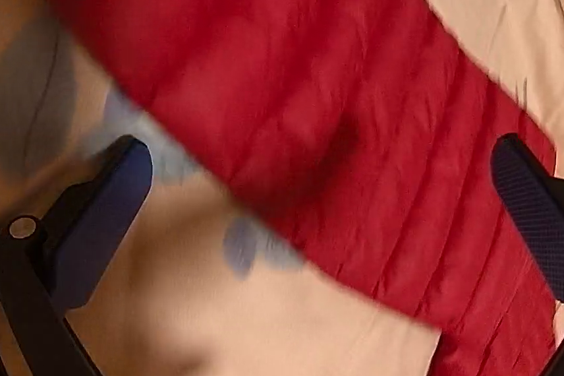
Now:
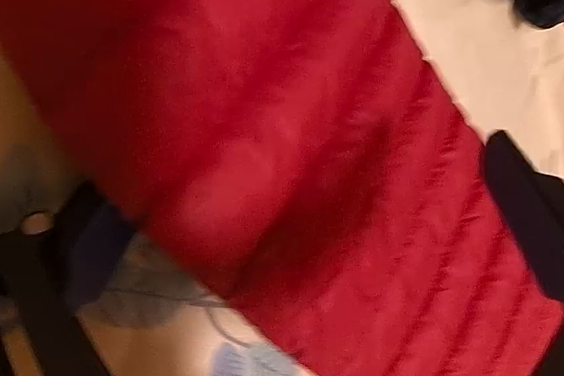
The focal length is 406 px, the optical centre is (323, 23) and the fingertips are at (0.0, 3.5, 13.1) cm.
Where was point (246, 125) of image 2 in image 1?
[240, 6]
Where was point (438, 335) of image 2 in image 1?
[433, 231]
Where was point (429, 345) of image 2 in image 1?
[425, 241]
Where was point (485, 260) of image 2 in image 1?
[470, 156]
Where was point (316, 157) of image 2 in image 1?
[304, 40]
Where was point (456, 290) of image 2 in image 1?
[445, 185]
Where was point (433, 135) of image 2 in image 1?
[412, 30]
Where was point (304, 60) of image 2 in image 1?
out of view
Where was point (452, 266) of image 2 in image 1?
[439, 160]
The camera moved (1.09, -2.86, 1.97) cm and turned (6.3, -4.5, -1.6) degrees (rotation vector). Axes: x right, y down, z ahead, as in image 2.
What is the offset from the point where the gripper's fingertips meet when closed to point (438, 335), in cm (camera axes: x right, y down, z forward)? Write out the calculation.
In image 1: (433, 231)
Lens distortion: too large to triangulate
Depth ≈ 15.1 cm
Right of the camera ≈ 5.7 cm
Down from the camera ≈ 15.5 cm
From the fingertips = (right, down, depth) − fingertips = (5.7, 15.5, 15.1) − (0.0, 3.5, 13.1) = (5.7, 12.0, 2.0) cm
Would the fingertips close on that exact spot? no
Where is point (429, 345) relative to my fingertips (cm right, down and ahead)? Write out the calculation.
In image 1: (425, 241)
Lens distortion: too large to triangulate
Depth ≈ 14.6 cm
Right of the camera ≈ 5.2 cm
Down from the camera ≈ 15.7 cm
From the fingertips = (right, down, depth) − fingertips = (5.2, 15.7, 14.6) − (0.0, 3.5, 13.1) = (5.2, 12.2, 1.5) cm
Would the fingertips close on that exact spot? no
